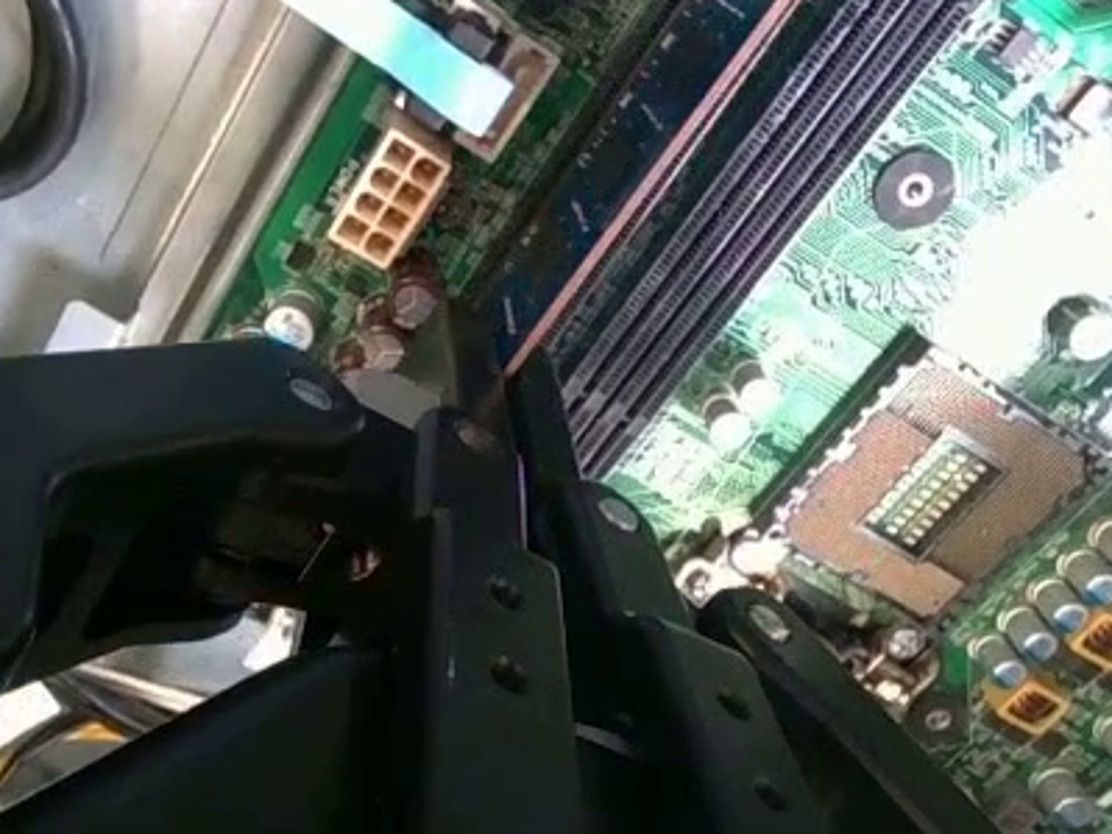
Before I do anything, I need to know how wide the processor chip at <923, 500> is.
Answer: 0.039 m
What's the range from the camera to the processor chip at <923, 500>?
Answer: 0.188 m
